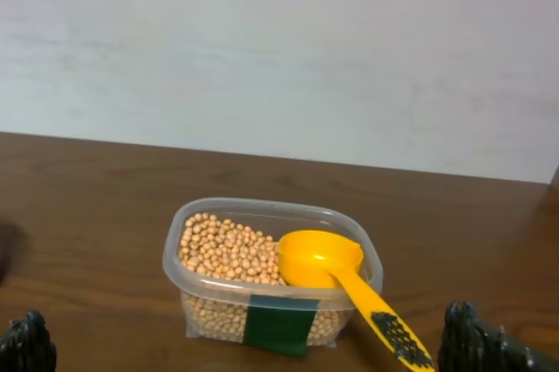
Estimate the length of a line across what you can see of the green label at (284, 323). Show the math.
True size ≈ 4.6 cm
Edge pixels: (247, 316), (309, 329)
Size in the image = √((309 - 247)² + (329 - 316)²) = 63 px
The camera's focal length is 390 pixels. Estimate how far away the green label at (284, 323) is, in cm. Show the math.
Distance = focal length · true size / size in the image = 390 · 4.6 / 63 = 28.5 cm
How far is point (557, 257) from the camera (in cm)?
46.7
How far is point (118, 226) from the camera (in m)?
0.422
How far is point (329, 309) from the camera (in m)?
0.257
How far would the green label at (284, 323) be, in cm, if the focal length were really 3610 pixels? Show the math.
Distance = focal length · true size / size in the image = 3610 · 4.6 / 63 = 263.6 cm
